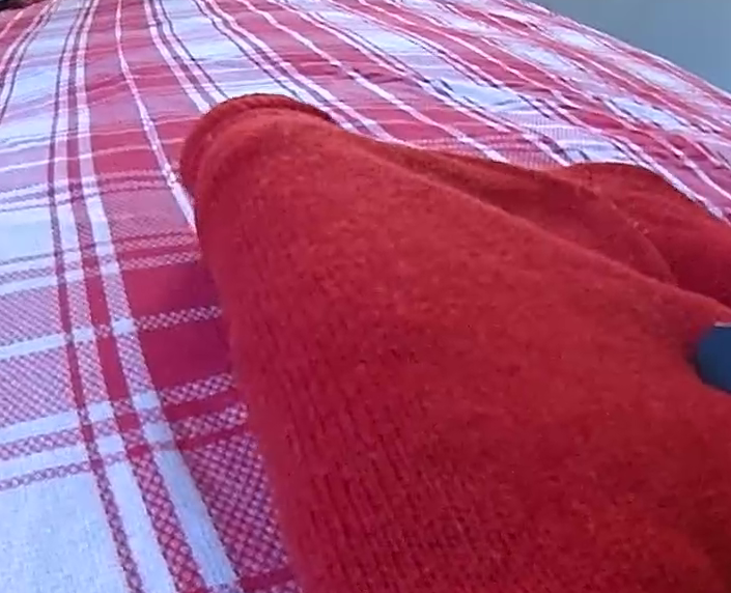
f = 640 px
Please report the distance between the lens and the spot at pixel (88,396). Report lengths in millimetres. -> Approx. 179 millimetres
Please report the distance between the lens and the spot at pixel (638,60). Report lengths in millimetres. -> Approx. 790 millimetres
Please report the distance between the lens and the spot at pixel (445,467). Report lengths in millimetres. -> Approx. 102 millimetres
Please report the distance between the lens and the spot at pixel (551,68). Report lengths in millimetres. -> Approx. 616 millimetres
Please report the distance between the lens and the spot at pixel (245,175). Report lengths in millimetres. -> Approx. 186 millimetres
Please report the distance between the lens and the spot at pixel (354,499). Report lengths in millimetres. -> Approx. 103 millimetres
